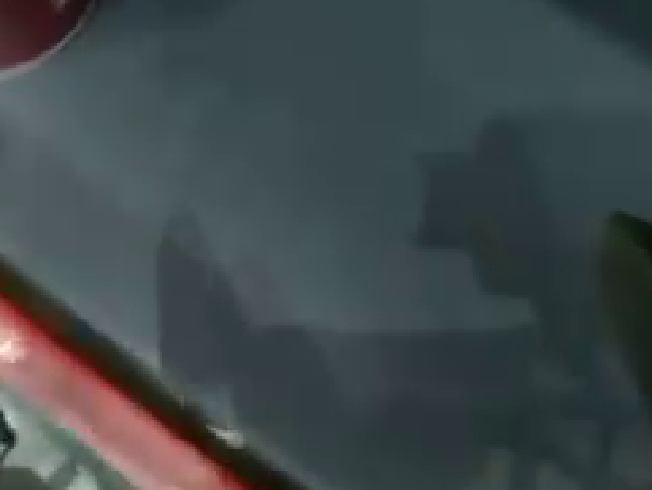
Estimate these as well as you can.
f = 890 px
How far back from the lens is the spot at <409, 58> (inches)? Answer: I'd say 10.0 inches.
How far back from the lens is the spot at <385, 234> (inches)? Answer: I'd say 9.5 inches.
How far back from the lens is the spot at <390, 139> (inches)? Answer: I'd say 9.8 inches.
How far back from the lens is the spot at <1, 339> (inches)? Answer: I'd say 9.3 inches.
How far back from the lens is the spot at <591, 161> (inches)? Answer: I'd say 9.8 inches.
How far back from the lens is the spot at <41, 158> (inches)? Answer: I'd say 9.7 inches.
